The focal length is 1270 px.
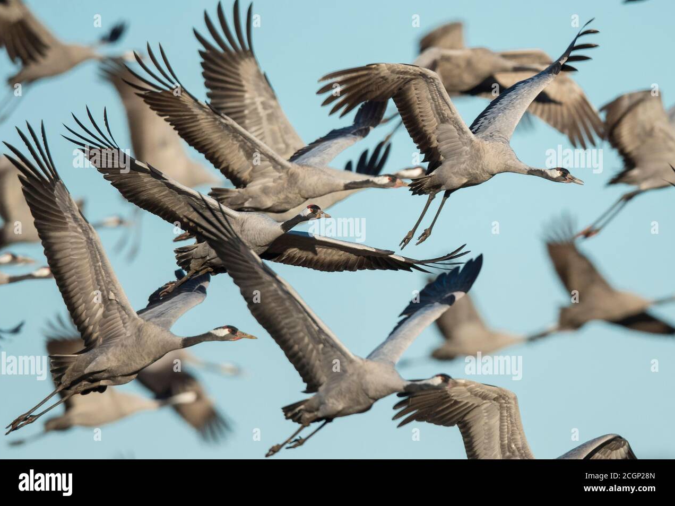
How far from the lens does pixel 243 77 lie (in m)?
15.8

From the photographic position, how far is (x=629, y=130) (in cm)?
1855

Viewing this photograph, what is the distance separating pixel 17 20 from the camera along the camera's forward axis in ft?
61.2

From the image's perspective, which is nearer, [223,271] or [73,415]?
[223,271]

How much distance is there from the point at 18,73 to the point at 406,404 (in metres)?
9.63

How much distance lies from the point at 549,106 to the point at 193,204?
778cm

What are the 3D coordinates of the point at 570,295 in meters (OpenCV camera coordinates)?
(3.36, 0.61, 18.33)

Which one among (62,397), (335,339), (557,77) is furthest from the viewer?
(557,77)

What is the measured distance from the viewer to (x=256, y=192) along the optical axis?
545 inches

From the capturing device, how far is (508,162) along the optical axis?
13.6m

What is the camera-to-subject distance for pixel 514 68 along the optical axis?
1820cm

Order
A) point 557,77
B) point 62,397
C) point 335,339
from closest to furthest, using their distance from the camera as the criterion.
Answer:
point 335,339 → point 62,397 → point 557,77

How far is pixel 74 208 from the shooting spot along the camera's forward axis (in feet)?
41.1

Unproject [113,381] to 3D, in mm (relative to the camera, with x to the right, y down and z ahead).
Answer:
(-2275, 1309, 12905)

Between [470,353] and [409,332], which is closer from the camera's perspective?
[409,332]

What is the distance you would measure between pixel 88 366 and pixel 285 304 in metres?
2.47

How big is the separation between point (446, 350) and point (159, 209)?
7.55 metres

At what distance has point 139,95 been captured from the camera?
45.2ft

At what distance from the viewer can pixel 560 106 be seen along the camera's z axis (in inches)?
734

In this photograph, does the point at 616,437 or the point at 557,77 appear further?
the point at 557,77

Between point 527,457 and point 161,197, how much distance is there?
4.66m

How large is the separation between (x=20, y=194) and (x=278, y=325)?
34.9 feet

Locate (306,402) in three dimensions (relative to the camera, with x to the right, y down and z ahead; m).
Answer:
(-0.29, 1.44, 12.18)
